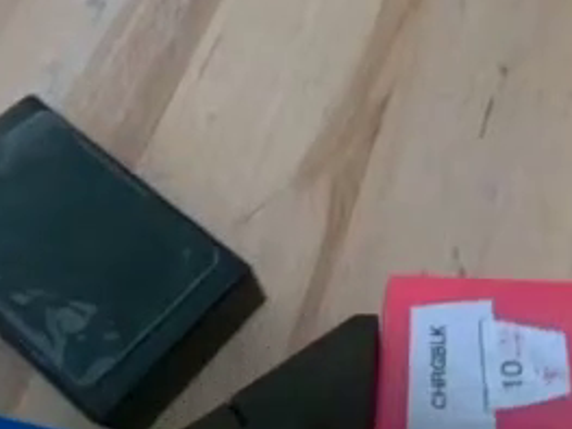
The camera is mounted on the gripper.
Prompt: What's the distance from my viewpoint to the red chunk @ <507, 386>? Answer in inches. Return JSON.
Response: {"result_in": 3.5}

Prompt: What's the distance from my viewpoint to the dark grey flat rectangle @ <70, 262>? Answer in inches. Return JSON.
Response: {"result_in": 5.1}

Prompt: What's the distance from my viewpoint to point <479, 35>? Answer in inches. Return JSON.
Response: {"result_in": 6.3}

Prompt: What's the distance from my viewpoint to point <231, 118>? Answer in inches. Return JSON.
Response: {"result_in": 6.3}

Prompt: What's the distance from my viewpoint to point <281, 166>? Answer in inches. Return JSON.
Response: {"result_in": 6.0}

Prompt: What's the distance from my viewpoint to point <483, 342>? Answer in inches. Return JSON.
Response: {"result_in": 3.6}

